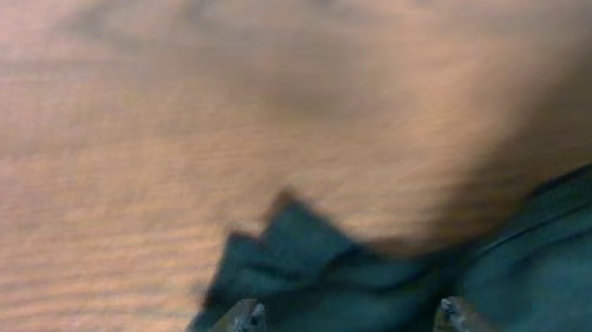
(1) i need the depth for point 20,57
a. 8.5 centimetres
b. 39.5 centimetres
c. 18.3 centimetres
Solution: b
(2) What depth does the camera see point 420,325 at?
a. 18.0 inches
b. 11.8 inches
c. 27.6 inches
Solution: b
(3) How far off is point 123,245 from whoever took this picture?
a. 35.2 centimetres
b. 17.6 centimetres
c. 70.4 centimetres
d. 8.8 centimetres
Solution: a
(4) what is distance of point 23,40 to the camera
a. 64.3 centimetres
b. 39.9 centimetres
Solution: b
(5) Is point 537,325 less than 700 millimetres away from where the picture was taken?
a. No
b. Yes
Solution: b
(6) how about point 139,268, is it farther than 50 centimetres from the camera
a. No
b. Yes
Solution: a
